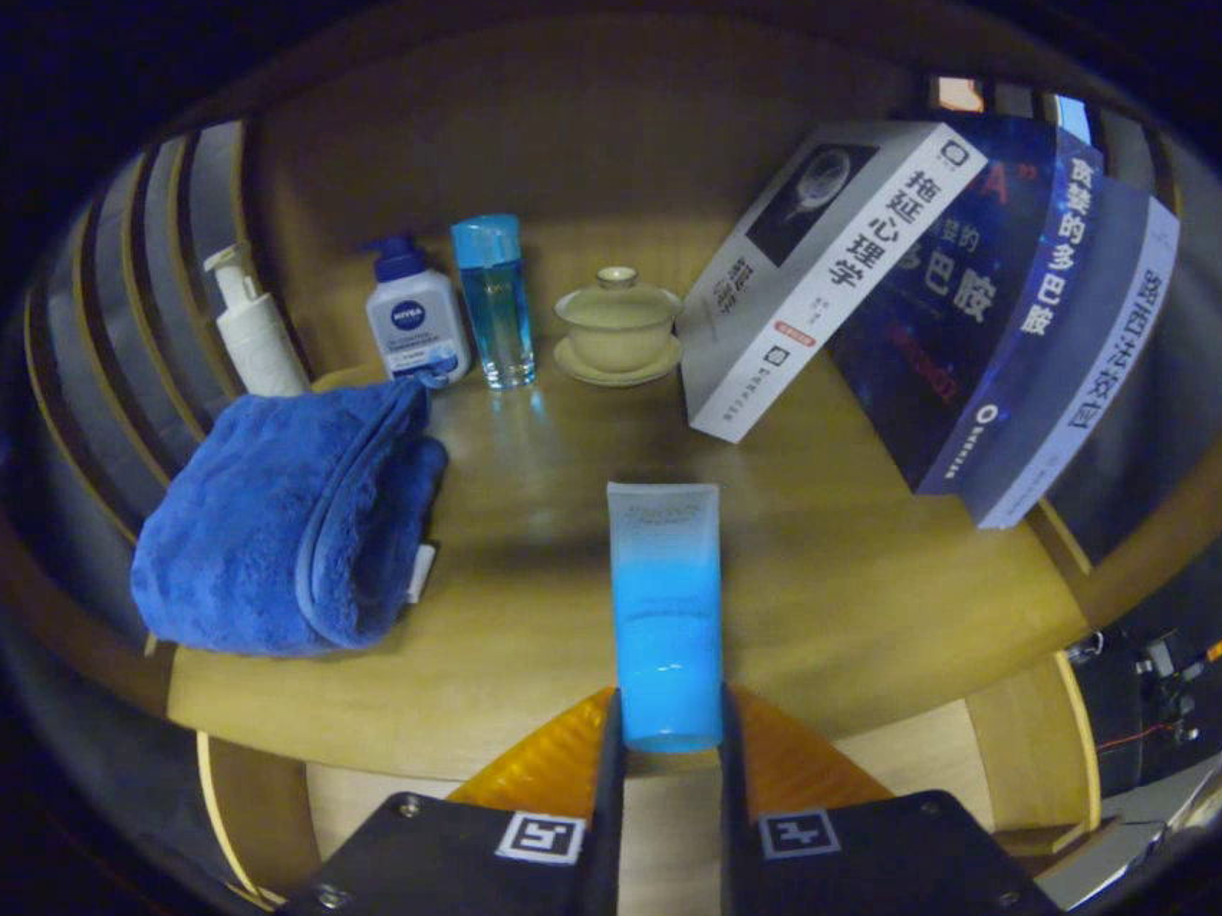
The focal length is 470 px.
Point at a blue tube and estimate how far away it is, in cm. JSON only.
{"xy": [662, 724], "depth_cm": 12.3}
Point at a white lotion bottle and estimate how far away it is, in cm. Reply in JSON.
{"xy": [414, 310], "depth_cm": 24.1}
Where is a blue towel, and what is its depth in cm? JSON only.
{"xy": [280, 537], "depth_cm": 13.5}
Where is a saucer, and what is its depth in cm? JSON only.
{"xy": [662, 361], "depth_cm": 29.5}
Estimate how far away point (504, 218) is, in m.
0.198
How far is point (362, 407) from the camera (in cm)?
19.7
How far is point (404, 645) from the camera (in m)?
0.175
